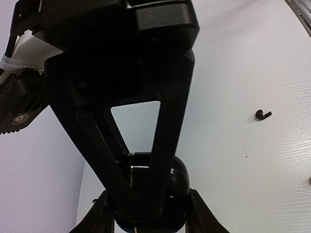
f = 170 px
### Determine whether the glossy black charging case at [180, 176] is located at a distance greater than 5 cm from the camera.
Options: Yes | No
Yes

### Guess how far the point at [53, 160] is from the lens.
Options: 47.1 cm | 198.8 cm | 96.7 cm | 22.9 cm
47.1 cm

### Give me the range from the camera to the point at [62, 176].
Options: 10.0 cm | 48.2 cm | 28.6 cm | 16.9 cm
48.2 cm

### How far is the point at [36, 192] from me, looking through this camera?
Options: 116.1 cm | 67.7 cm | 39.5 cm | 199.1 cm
39.5 cm

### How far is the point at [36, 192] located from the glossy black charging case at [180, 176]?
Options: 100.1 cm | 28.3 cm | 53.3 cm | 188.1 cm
53.3 cm

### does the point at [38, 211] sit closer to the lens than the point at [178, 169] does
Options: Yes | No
No

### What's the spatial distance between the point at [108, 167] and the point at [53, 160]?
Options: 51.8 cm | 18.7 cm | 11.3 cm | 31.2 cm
51.8 cm

